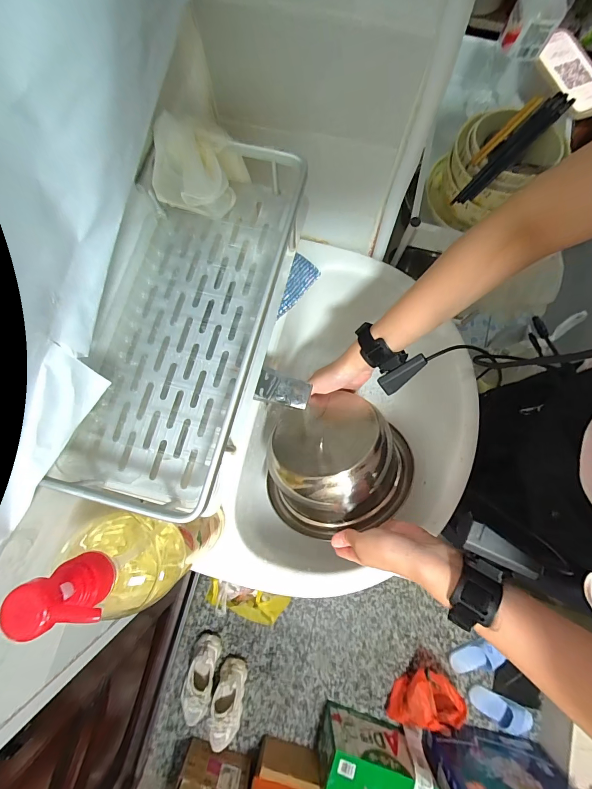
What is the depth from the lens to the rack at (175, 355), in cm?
28.1
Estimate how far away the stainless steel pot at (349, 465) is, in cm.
45.2
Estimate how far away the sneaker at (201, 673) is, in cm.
117.2
